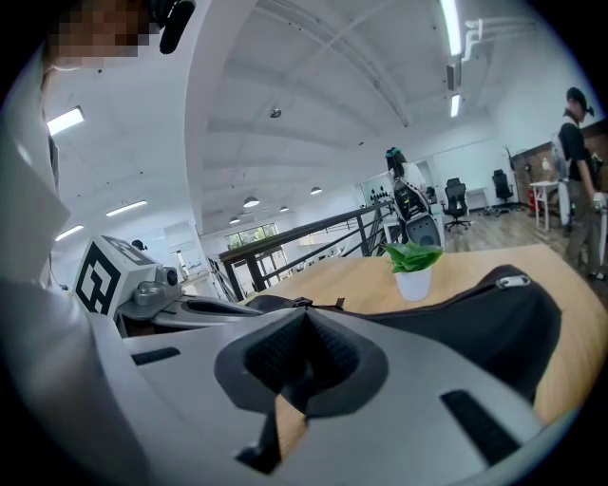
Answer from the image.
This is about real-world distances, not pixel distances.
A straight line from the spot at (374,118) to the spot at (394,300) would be 5.35 meters long.
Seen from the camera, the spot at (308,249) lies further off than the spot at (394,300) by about 6.55 meters.
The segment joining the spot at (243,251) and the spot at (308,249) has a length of 6.12 meters.
